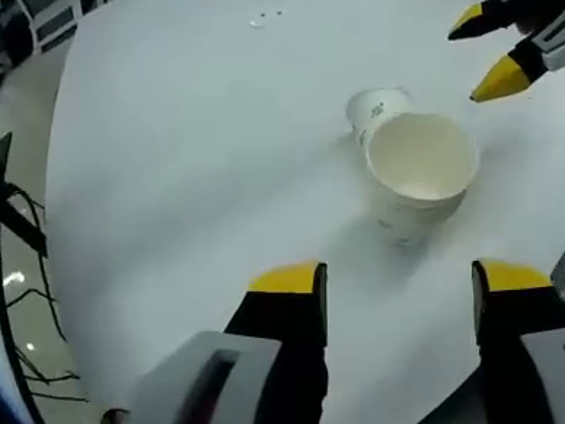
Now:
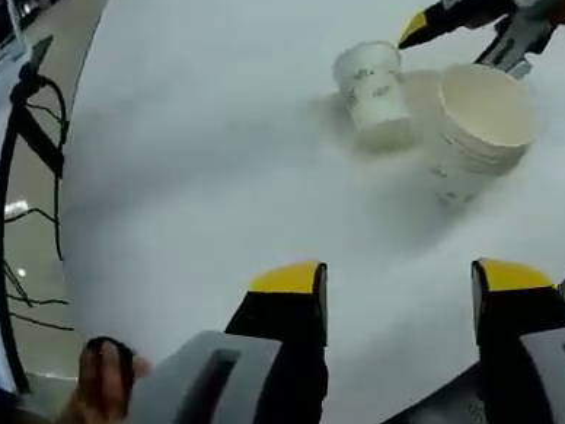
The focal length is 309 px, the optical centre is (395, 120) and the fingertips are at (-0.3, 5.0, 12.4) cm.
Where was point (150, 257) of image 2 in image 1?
[152, 321]
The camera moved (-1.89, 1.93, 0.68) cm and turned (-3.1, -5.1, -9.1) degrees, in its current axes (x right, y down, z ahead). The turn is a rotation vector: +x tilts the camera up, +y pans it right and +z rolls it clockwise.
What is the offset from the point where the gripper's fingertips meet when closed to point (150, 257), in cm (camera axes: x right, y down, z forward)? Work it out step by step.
Same point in image 1: (152, 321)
Lens distortion: too large to triangulate
Depth by eye ≈ 18.4 cm
Right of the camera ≈ -21.2 cm
Down from the camera ≈ 11.9 cm
Offset = (right, down, depth) - fingertips = (-21.2, 11.9, 18.4) - (-0.3, 5.0, 12.4) = (-20.9, 6.9, 6.0) cm
Would the fingertips close on that exact spot? no
